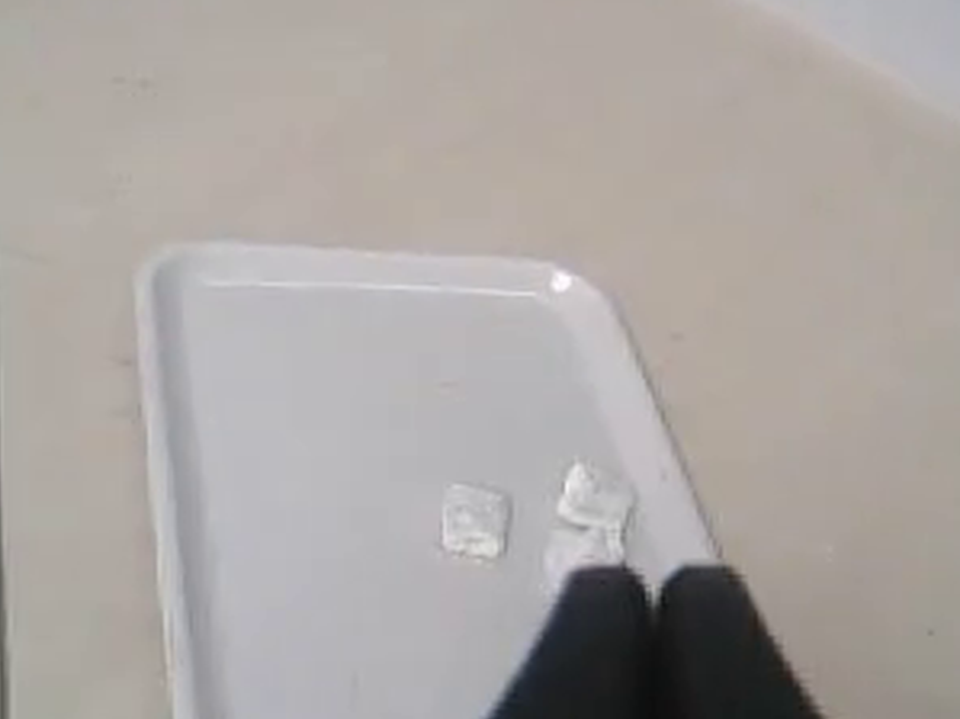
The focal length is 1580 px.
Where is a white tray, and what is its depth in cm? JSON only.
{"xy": [329, 389], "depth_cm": 60.2}
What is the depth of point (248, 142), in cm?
71.0
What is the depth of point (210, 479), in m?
0.549
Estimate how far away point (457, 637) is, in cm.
52.9
